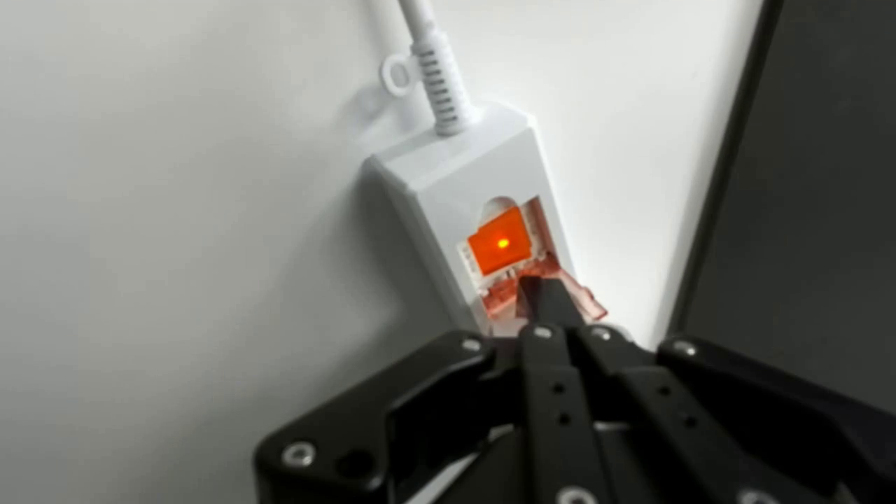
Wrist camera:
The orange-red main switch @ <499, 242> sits 18.6 cm from the camera.
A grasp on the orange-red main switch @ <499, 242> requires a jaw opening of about 2.1 cm.
